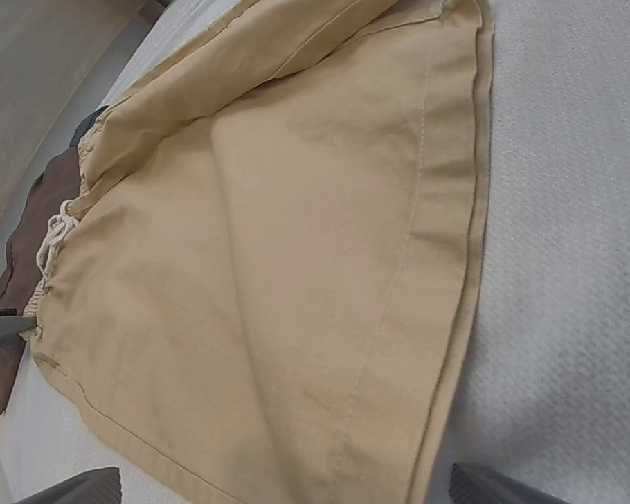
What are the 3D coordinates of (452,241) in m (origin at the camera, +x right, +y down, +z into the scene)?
(0.040, -0.003, 0.103)

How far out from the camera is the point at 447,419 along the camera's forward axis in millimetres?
79

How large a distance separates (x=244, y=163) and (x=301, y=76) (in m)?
0.07

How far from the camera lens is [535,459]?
64mm

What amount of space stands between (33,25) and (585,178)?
4.525ft

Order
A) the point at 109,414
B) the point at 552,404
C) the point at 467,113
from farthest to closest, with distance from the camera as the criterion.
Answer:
the point at 109,414, the point at 467,113, the point at 552,404

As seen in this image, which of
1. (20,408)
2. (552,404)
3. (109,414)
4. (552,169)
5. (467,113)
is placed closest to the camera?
(552,404)

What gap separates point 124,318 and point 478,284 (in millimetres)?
185

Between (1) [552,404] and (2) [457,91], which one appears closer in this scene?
(1) [552,404]

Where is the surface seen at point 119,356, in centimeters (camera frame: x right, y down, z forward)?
(-11.1, 5.8, 18.0)

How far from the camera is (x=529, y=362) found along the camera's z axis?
7.5cm

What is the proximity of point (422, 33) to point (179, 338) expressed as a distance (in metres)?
0.18

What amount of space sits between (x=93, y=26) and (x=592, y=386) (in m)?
1.45

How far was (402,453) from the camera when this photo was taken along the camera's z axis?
0.08 meters

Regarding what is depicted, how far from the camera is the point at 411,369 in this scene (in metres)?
0.09

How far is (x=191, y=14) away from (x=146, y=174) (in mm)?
603

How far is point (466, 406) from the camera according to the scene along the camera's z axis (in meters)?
0.08

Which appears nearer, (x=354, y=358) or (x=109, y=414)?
(x=354, y=358)

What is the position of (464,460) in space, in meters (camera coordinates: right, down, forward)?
(0.037, 0.049, 0.076)

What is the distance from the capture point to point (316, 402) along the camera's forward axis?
9.7 cm

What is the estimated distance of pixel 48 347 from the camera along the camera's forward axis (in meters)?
0.26

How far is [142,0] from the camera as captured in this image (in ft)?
3.65

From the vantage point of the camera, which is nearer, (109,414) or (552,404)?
(552,404)
